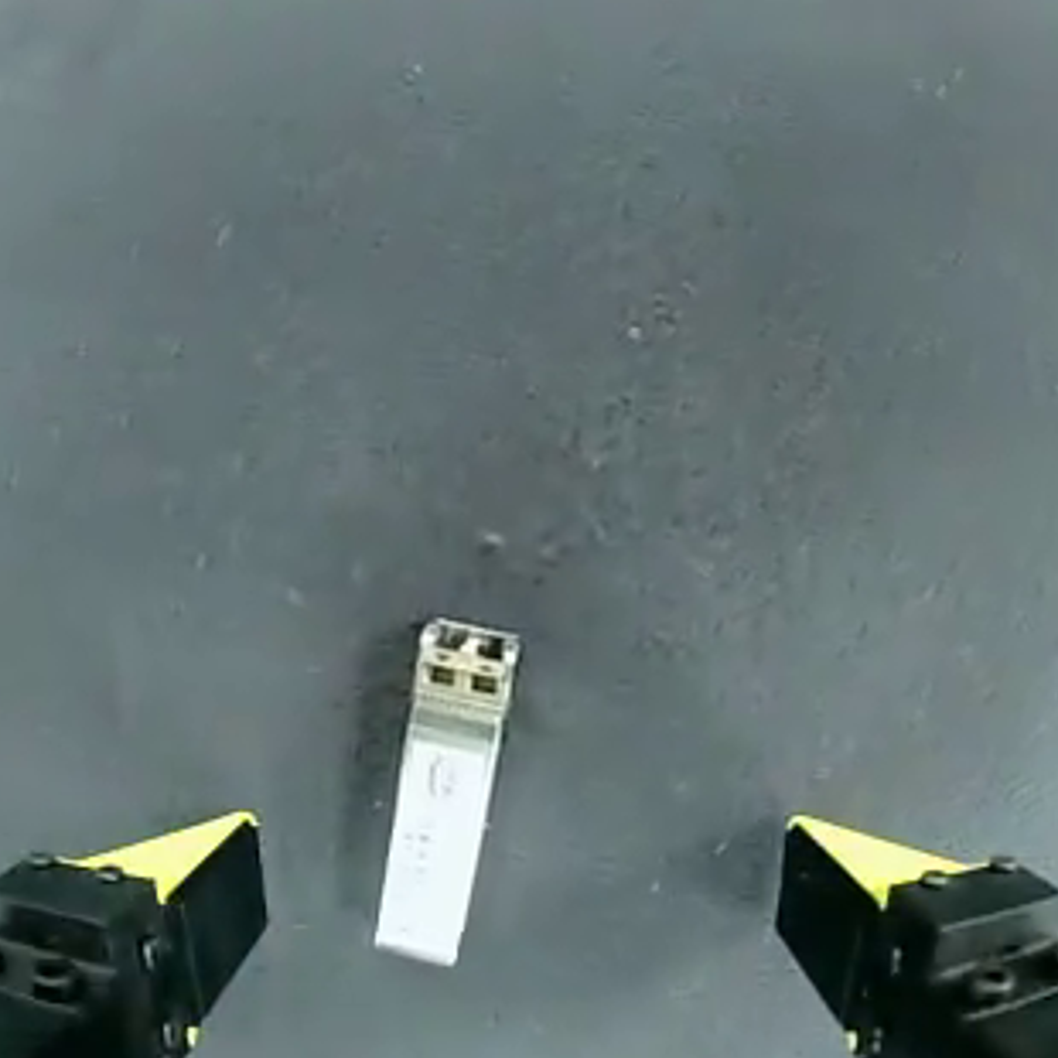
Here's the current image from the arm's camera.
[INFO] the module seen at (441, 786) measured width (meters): 0.013
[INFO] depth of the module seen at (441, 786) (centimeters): 10.0
